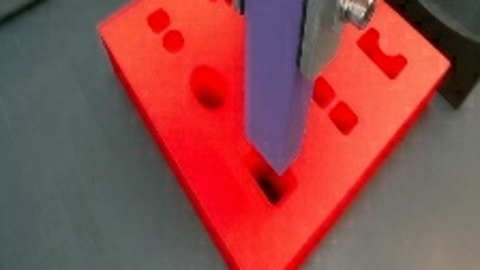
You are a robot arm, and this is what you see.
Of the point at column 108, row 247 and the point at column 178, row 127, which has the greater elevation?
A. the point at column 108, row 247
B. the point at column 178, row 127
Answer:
B
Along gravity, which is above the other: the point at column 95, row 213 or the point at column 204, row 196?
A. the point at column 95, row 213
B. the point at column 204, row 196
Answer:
B
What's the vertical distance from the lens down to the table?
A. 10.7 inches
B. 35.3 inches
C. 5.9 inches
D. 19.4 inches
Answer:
A
